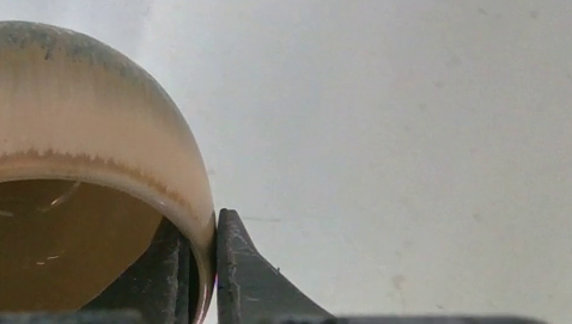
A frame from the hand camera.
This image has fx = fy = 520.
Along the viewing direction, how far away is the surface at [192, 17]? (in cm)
Close to 23.2cm.
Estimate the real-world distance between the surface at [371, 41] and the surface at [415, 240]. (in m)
It's about 0.146m.
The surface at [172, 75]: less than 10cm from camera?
no
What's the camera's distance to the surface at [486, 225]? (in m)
Depth: 0.382m.
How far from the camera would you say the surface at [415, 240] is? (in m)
Depth: 0.358m.
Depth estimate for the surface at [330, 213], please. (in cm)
31.6cm, roughly.
